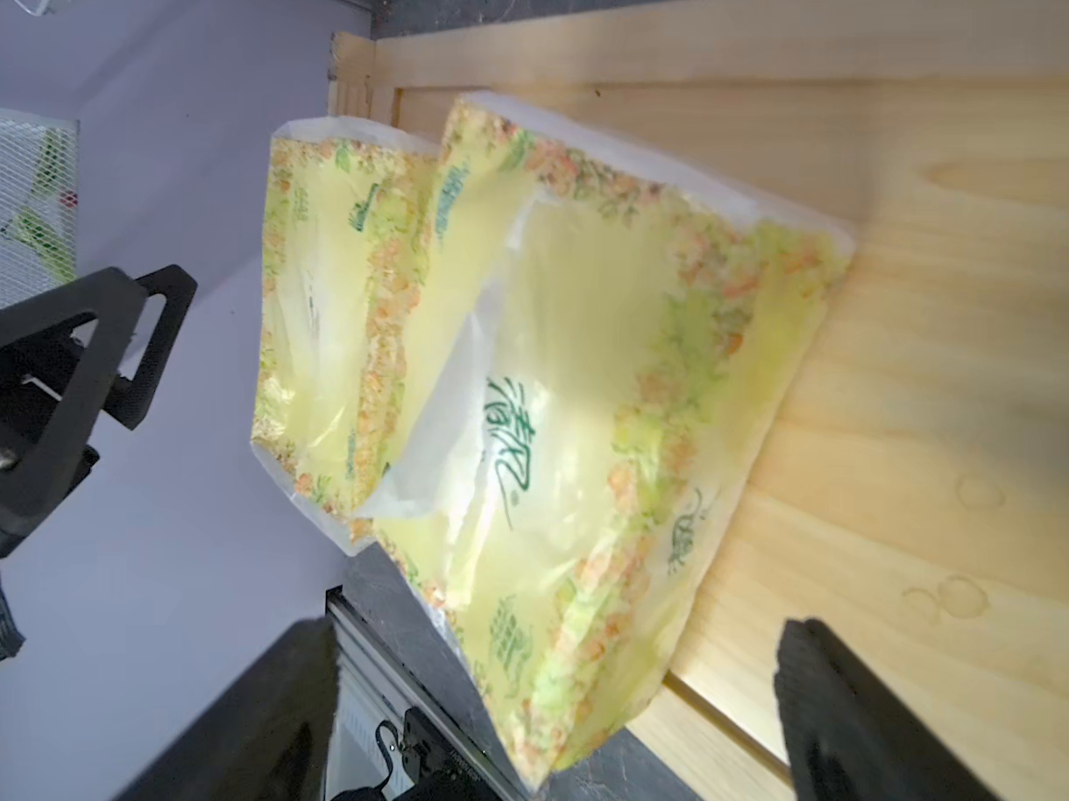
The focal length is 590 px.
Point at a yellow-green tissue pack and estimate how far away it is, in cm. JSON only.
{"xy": [613, 296], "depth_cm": 11.6}
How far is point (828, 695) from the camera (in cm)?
7.2
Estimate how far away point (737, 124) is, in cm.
13.7
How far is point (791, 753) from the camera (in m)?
0.083
